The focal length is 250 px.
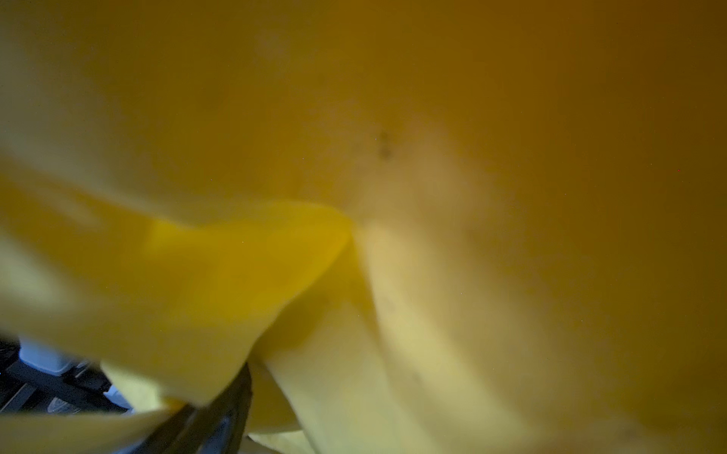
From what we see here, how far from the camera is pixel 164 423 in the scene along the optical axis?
0.226 feet

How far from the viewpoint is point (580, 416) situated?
0.063 m

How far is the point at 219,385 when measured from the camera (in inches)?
3.28

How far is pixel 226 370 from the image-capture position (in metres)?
0.087

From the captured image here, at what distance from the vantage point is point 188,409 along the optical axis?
0.073 m

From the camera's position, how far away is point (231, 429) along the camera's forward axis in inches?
3.43

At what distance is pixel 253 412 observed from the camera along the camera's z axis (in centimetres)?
11.6

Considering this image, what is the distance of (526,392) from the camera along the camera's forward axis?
0.224ft

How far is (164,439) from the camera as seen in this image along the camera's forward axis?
0.065 m

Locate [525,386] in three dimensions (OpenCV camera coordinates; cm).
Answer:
(4.2, 4.0, 6.8)
